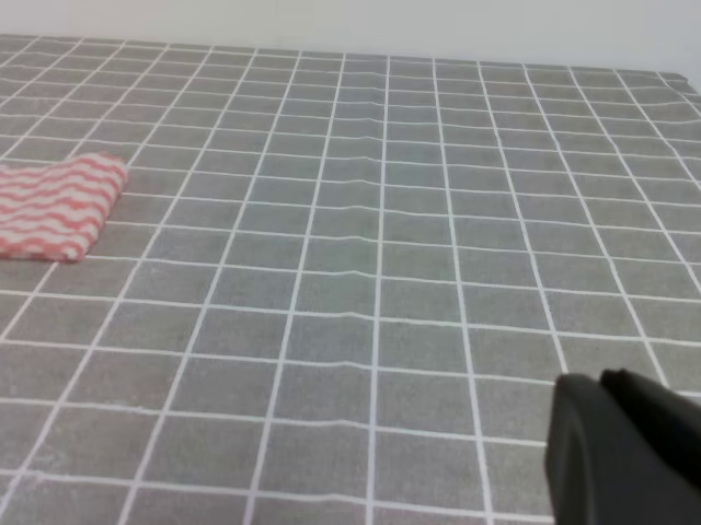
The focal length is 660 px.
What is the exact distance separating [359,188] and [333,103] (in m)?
0.158

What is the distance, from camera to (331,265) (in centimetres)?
39.9

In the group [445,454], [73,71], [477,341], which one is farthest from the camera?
[73,71]

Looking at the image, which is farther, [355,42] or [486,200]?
[355,42]

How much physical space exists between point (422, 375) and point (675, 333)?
14.5cm

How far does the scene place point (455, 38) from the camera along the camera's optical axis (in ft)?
2.332

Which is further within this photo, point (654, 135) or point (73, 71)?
point (73, 71)

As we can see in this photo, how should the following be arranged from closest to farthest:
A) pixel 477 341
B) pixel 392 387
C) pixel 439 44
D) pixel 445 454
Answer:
pixel 445 454 < pixel 392 387 < pixel 477 341 < pixel 439 44

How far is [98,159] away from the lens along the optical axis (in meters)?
0.454

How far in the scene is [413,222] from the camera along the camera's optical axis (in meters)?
0.442

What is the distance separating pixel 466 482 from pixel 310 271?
0.530 feet

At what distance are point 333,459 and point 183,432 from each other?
6.7cm

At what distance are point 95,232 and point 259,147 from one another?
16.2 cm

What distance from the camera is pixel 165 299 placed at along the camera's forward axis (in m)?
0.366

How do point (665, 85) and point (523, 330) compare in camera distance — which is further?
point (665, 85)

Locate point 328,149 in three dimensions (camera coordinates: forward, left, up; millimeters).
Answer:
(526, 9, 105)

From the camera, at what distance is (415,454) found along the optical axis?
0.941 ft

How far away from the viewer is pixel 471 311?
1.210ft

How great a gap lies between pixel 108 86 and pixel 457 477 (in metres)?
0.496

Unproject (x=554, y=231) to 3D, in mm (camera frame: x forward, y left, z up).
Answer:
(440, -142, 33)

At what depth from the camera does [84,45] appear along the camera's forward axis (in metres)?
0.702

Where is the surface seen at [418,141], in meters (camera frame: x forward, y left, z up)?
(0.544, -0.065, 0.115)

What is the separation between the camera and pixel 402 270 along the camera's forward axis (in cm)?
39.7
